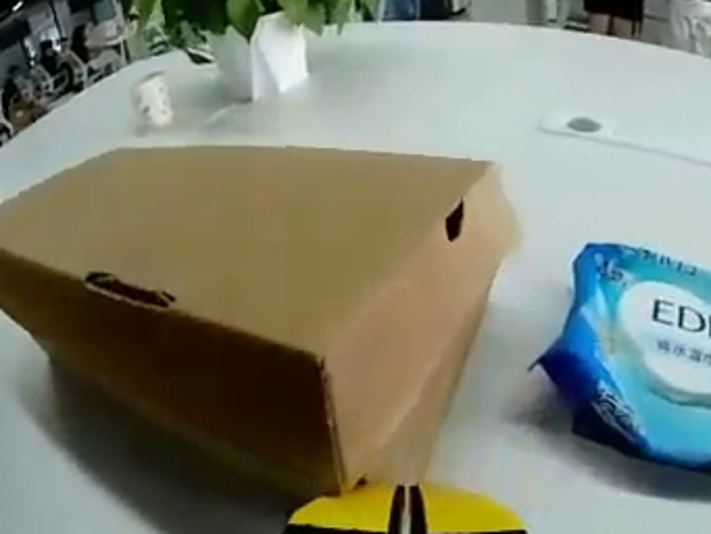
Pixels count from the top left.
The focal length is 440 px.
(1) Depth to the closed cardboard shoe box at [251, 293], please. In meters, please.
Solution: Roughly 0.097m from the viewpoint.
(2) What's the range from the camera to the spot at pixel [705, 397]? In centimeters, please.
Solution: It's 14.1cm away.
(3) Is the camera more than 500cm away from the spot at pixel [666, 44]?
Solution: No.
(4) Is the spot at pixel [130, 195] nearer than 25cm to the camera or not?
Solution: Yes.
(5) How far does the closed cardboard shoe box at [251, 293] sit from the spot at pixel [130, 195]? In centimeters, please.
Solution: 11.5cm
